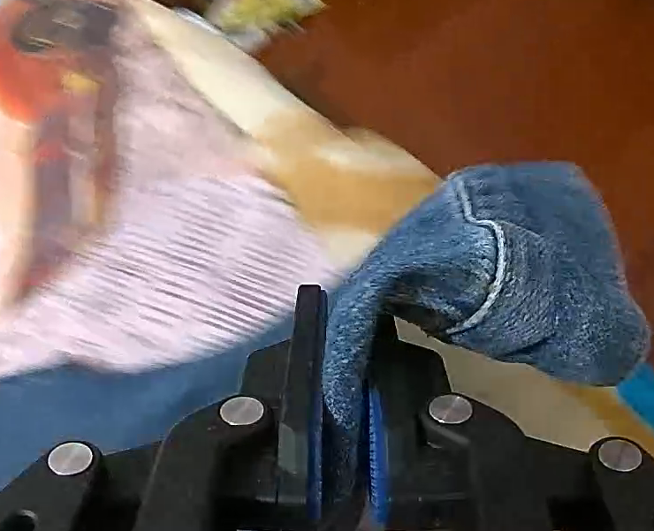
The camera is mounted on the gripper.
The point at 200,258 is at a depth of 27 cm.
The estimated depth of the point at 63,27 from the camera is 53 cm.
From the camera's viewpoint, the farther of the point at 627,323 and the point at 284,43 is the point at 284,43.
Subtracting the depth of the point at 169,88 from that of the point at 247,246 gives -17 cm.
